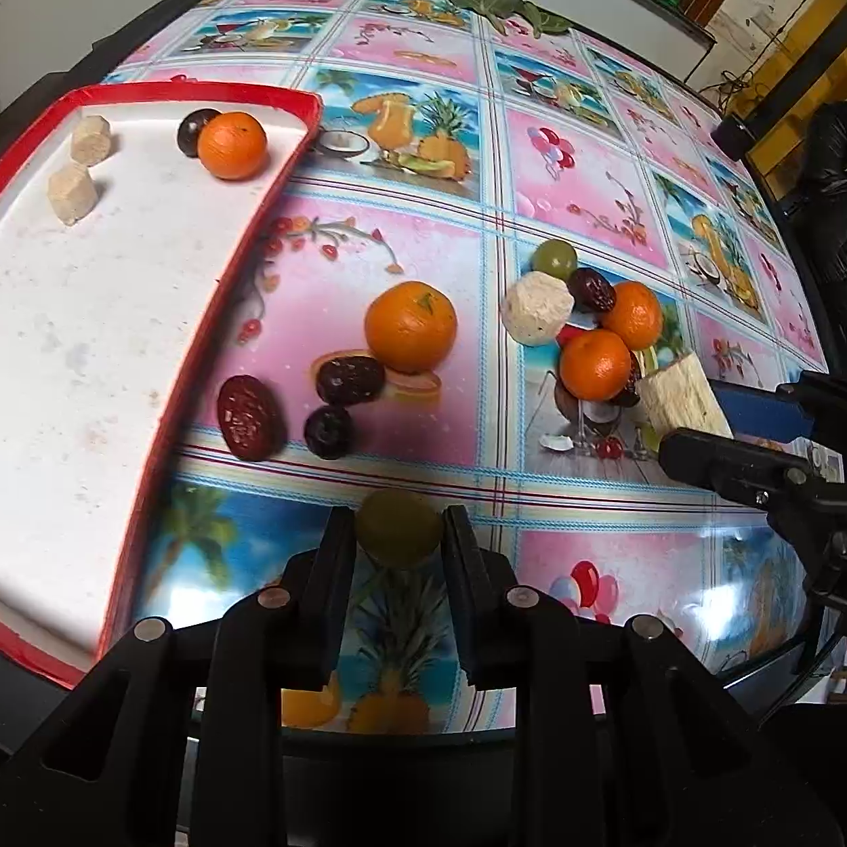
Which has the lower depth value, the loose orange or the green fruit near (x=555, y=259)? Answer in JSON.
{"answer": "loose orange"}

How far is the table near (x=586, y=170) located from the round pale chunk near (x=535, y=307) in metres? Answer in JSON.
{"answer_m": 0.17}

how far between the red tray near (x=160, y=92) and the dark fruit near (x=194, y=131)
Answer in metres. Answer in JSON.
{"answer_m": 0.07}

